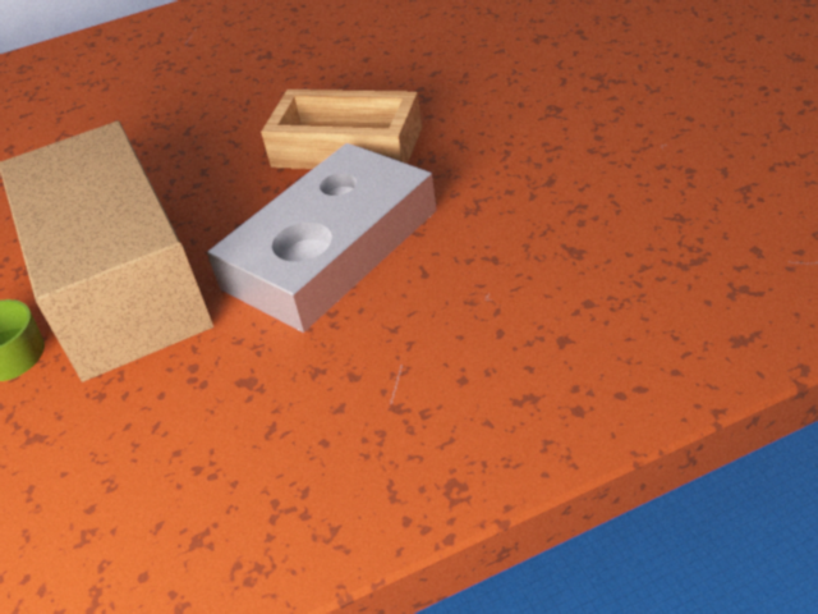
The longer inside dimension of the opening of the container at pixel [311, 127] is 62 mm.
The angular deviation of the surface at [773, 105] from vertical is 90°.
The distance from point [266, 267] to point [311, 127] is 110 mm.
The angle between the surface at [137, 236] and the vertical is 90°.
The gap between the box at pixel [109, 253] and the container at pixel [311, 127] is 65 mm.
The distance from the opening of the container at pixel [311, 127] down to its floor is 16 mm.
